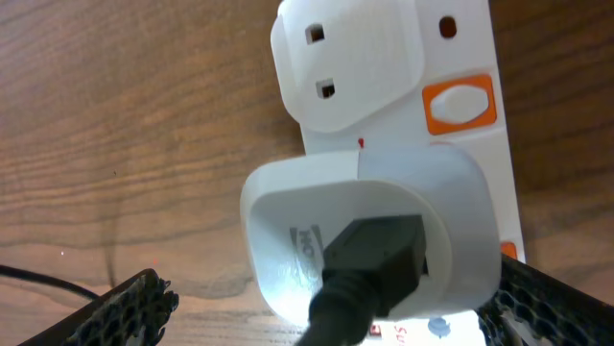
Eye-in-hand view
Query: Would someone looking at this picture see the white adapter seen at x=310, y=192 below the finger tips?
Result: no
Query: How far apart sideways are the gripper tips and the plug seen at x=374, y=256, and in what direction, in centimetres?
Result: 1.2 right
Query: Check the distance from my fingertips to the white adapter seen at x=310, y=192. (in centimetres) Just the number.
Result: 3.3
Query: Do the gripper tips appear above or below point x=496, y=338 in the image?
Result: above
